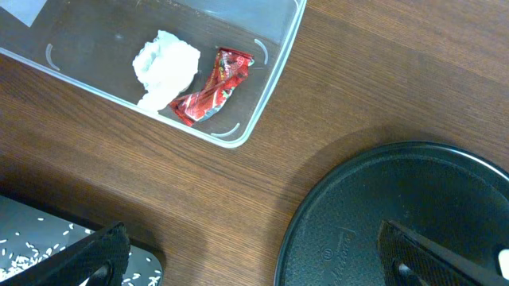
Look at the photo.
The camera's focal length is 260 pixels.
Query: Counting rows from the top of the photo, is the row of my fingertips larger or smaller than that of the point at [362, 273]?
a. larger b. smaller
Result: b. smaller
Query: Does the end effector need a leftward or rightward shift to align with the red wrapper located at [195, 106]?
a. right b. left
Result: b. left
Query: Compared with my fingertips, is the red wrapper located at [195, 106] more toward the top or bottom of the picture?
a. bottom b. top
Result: b. top
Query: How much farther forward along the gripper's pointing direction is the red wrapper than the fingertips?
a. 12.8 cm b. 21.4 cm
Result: b. 21.4 cm
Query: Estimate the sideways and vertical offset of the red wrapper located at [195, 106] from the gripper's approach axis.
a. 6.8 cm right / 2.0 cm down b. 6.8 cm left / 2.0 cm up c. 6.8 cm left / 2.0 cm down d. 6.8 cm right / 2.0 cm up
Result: c. 6.8 cm left / 2.0 cm down
